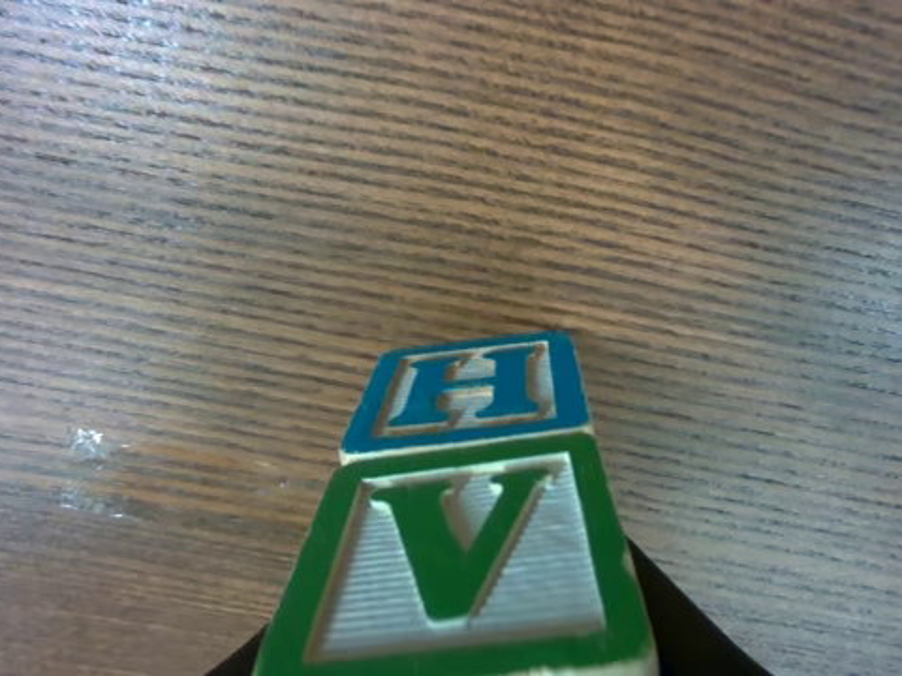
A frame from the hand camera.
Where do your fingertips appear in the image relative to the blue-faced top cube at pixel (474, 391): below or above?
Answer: below
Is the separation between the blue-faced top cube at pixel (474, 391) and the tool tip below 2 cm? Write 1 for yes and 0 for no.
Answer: 0
